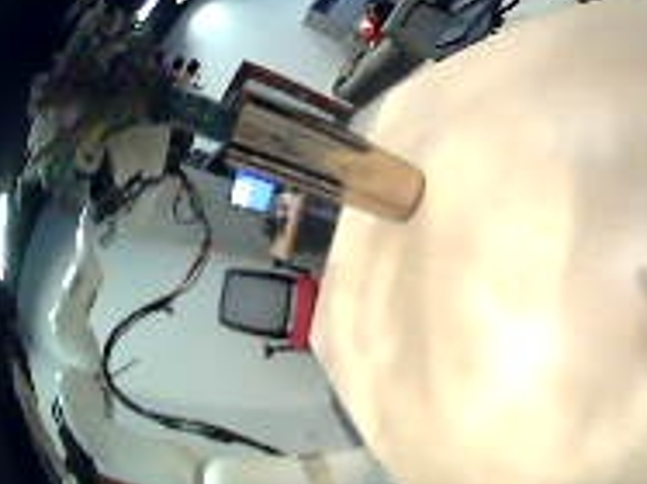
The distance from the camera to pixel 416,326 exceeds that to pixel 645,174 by 194 mm.
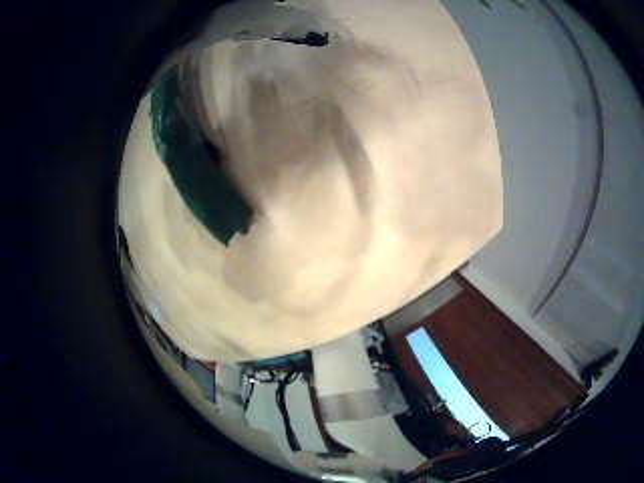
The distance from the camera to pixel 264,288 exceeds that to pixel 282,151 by 24 mm.
